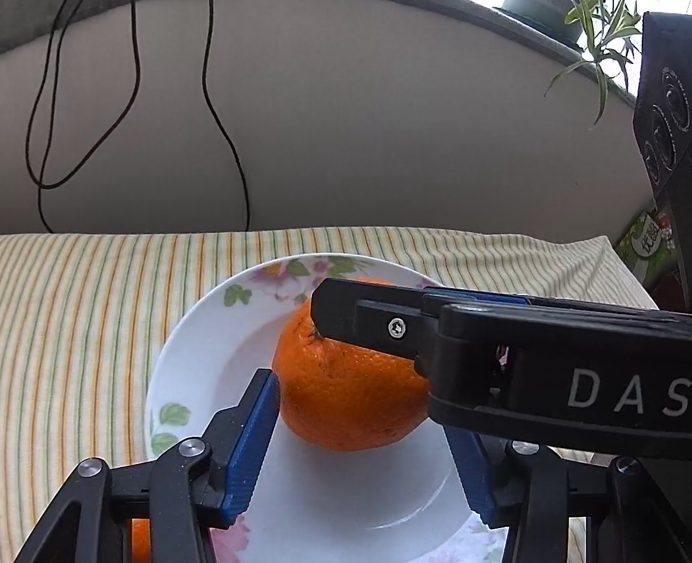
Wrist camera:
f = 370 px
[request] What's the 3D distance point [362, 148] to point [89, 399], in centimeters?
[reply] 34.2 centimeters
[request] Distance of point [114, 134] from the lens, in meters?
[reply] 0.278 meters
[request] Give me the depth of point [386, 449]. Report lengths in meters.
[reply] 0.159 meters
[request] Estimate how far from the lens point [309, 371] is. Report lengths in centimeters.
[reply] 11.4 centimeters
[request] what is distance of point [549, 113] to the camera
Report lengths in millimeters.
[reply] 380 millimeters
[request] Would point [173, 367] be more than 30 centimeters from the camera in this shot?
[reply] nope
